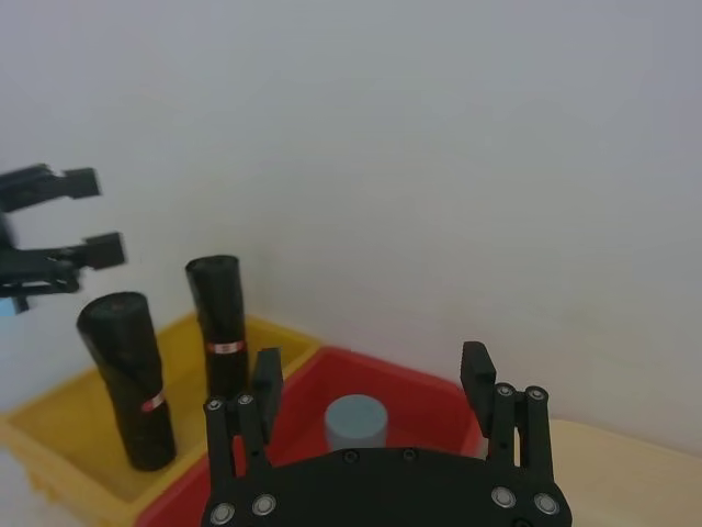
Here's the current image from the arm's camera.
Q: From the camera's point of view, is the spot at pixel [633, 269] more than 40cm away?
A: No.
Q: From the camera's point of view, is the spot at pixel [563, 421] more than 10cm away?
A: Yes.
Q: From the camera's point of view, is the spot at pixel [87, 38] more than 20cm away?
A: Yes.
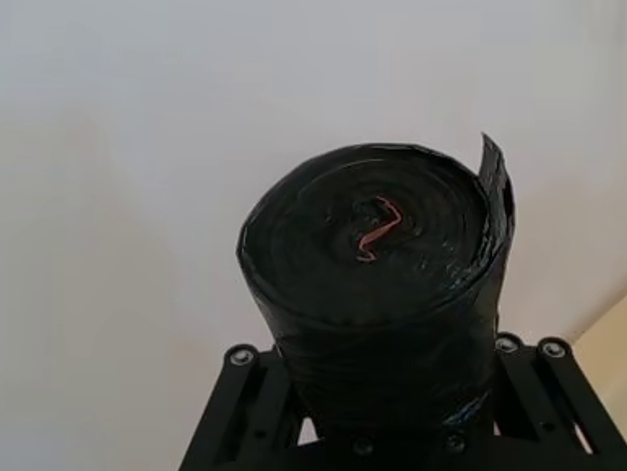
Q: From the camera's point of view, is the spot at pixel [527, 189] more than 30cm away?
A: Yes.
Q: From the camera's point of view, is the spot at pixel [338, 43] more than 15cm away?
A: Yes.
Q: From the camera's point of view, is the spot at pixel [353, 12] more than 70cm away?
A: No.
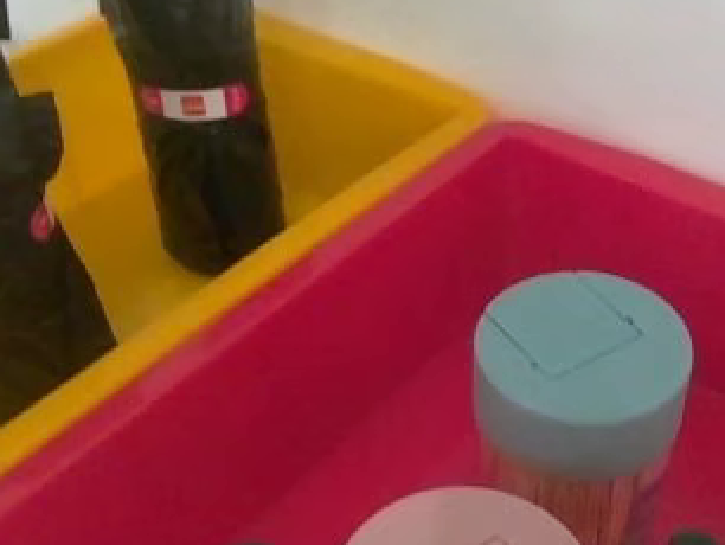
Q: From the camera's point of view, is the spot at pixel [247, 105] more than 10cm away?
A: Yes.
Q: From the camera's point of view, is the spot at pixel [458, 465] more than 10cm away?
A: Yes.
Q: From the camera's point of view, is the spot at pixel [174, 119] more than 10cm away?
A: Yes.
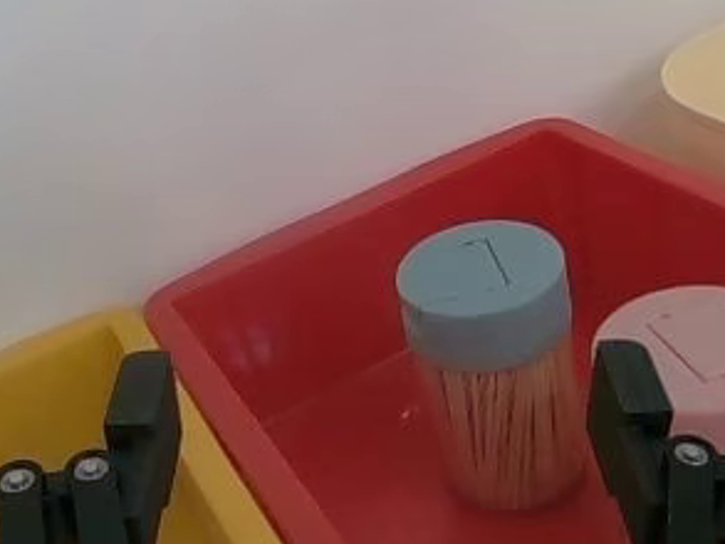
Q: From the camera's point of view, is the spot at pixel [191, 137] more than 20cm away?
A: Yes.
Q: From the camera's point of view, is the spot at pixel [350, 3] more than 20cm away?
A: Yes.
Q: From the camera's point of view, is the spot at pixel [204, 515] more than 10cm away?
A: Yes.
